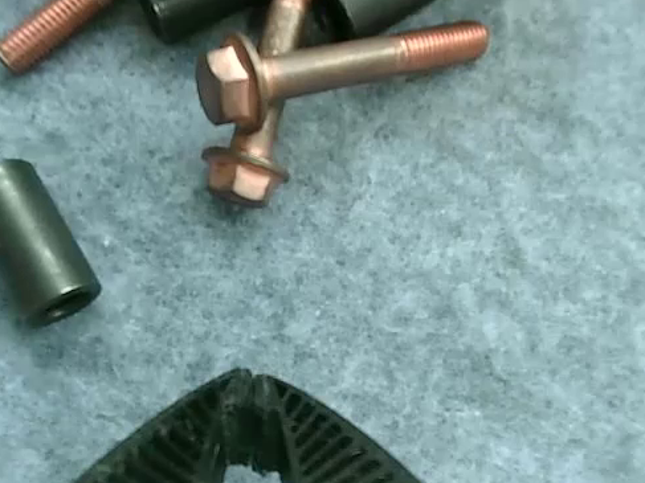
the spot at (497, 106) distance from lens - 155 millimeters
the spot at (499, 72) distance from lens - 157 millimeters
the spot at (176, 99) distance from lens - 149 millimeters
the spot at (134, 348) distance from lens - 136 millimeters
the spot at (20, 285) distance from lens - 120 millimeters
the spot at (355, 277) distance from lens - 143 millimeters
